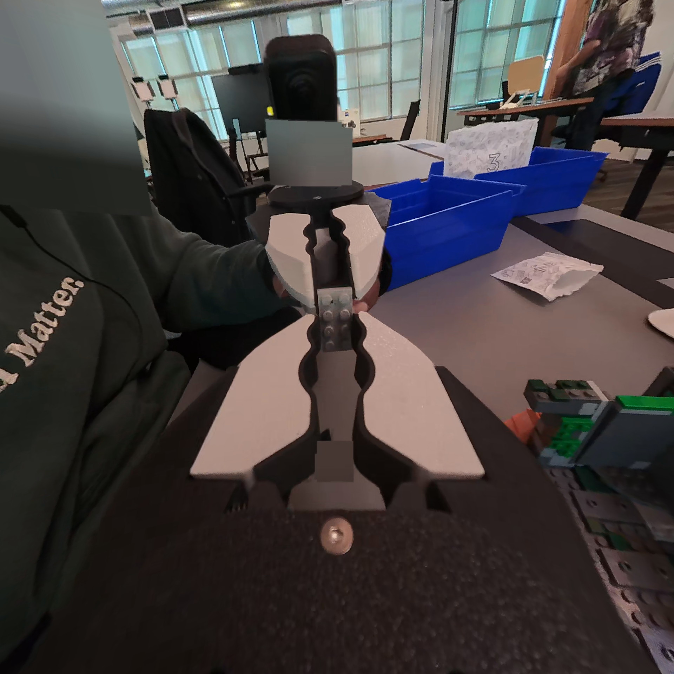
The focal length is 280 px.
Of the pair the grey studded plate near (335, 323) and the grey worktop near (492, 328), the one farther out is the grey worktop.
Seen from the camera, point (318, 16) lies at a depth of 491.9 cm.
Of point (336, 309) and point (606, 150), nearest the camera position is point (336, 309).
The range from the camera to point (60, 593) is 17.3 cm.
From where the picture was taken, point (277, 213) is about 19.4 cm away.
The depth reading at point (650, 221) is 223.9 cm.
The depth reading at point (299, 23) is 492.2 cm.
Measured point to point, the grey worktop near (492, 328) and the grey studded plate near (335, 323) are 27.7 cm apart.
